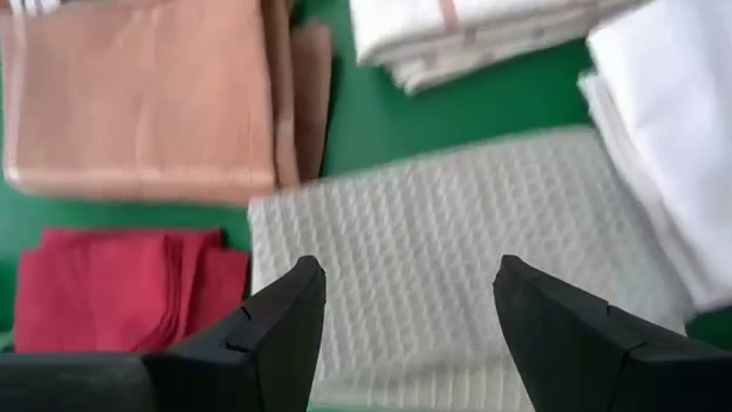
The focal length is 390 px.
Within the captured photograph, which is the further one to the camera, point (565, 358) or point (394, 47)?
point (394, 47)

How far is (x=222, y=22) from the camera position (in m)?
0.215

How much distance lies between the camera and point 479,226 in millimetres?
190

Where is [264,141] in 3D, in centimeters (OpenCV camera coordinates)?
(-5.5, -3.5, 20.9)

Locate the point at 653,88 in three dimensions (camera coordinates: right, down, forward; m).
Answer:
(0.132, -0.053, 0.173)

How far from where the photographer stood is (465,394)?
0.178 meters

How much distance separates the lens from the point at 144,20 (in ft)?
0.785

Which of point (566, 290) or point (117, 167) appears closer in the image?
point (566, 290)

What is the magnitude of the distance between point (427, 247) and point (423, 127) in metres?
0.079

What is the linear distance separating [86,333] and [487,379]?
217mm

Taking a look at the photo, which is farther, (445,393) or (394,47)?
(394,47)

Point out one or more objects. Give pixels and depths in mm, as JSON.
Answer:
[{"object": "grey towel", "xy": [466, 265], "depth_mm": 185}]

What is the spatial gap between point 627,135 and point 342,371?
17.0cm

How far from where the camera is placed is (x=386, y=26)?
21.1cm

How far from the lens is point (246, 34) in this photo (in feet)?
0.687

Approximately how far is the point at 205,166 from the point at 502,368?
0.187 meters

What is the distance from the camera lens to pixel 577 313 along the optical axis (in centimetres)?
7.0

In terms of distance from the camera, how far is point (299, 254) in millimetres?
196
